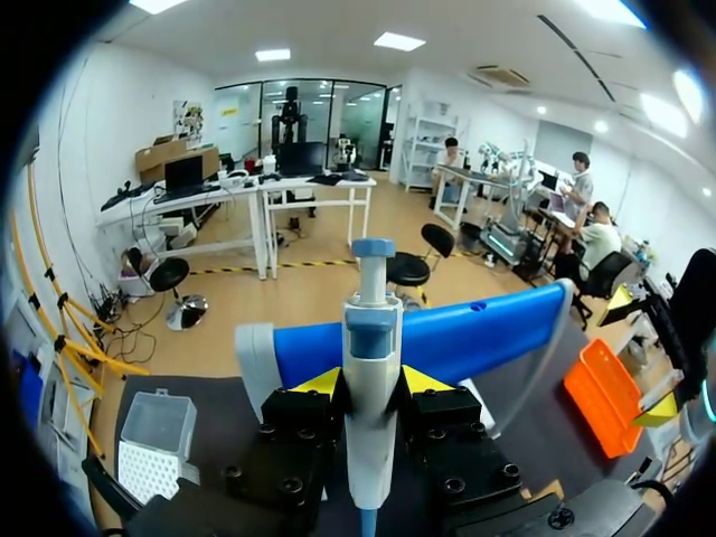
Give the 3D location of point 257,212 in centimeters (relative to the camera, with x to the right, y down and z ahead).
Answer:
(-74.8, -45.4, 143.1)

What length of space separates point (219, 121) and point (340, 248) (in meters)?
4.720

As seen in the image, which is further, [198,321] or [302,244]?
[302,244]

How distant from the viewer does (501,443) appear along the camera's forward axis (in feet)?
0.927

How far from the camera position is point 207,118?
124.86 inches

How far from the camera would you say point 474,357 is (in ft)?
0.534

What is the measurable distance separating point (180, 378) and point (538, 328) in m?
0.535

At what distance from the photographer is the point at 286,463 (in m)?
0.058

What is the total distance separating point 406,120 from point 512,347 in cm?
476.9

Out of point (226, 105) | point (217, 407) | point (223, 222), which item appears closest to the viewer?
point (217, 407)

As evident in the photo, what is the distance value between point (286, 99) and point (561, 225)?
128.58 inches

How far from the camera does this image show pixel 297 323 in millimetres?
1462

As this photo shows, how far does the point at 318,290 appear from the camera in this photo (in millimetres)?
1746

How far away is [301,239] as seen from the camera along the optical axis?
91.68 inches

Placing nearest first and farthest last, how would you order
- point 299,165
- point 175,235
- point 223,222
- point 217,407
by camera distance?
point 217,407, point 299,165, point 175,235, point 223,222

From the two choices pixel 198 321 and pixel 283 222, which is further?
pixel 283 222

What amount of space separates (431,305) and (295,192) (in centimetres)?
214.1

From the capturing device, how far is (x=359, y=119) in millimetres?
4692

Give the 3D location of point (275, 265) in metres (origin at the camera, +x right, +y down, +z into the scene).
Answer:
(-0.744, -0.110, 1.793)

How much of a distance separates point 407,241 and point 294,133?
192.9 cm

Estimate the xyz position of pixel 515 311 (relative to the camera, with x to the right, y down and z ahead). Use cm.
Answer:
(11.4, 2.5, 16.0)

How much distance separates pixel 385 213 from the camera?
3.164 metres

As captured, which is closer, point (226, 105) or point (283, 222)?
point (283, 222)
